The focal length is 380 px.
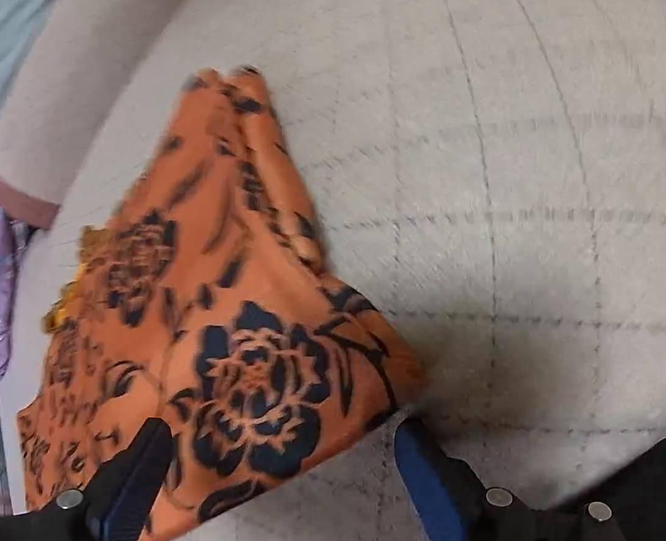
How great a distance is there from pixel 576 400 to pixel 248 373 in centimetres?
11.8

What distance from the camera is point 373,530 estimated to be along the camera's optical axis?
4.48 inches

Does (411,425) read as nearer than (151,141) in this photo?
Yes

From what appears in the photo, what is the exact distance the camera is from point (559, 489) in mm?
86

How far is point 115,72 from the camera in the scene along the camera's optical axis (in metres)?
0.516

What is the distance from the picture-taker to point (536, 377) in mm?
101

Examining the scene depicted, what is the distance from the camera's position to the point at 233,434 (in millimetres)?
134

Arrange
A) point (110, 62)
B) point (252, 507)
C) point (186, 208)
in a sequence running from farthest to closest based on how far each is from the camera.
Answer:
point (110, 62), point (186, 208), point (252, 507)

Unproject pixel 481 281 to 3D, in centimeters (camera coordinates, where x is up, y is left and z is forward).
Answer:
(-0.3, -5.0, 11.9)

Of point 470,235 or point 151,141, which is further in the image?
point 151,141

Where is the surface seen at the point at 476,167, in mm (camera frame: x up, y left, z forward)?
(38, -53, 127)

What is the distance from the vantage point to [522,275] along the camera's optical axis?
11.1 centimetres

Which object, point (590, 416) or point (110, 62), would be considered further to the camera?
point (110, 62)

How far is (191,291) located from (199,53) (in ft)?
0.979

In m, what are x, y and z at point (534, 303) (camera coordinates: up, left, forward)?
(-0.009, -0.064, 0.107)

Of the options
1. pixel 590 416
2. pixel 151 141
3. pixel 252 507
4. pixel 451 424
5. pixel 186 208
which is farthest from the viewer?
pixel 151 141

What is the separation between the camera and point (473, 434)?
107 mm

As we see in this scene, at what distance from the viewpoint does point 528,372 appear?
0.103 m

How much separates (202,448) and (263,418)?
0.038 meters

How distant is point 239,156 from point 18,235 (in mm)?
816

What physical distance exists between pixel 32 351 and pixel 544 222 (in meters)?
0.727

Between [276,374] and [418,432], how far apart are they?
0.183 ft

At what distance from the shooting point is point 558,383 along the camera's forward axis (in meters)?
0.096
